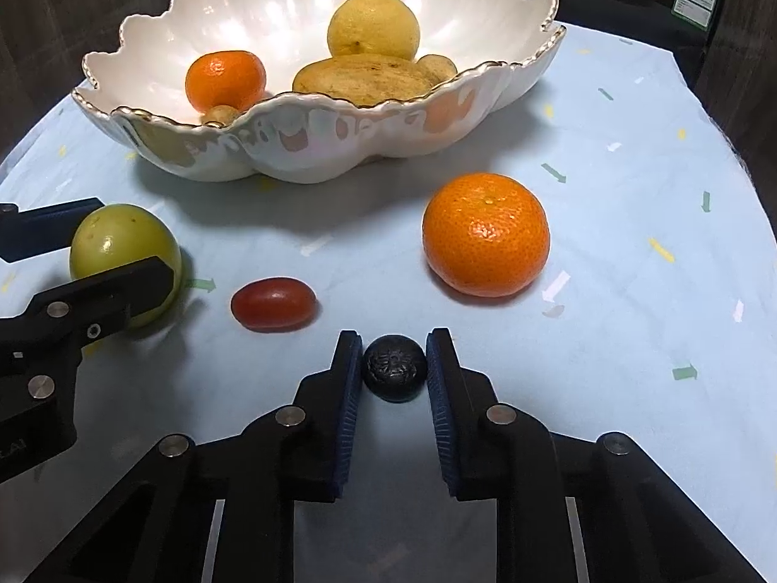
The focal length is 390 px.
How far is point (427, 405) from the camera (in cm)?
11.4
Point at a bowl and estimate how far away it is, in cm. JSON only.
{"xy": [500, 36], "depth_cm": 21.5}
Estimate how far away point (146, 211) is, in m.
0.127
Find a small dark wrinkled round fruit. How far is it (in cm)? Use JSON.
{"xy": [395, 370], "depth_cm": 11.2}
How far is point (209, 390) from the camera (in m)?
0.116
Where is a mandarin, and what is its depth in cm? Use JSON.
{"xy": [486, 241], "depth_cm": 12.0}
